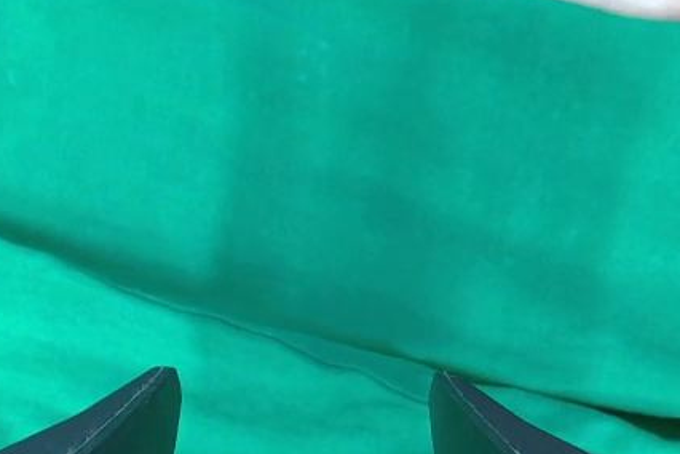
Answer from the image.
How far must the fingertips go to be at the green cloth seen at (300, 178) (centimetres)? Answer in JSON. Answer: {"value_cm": 7.4}
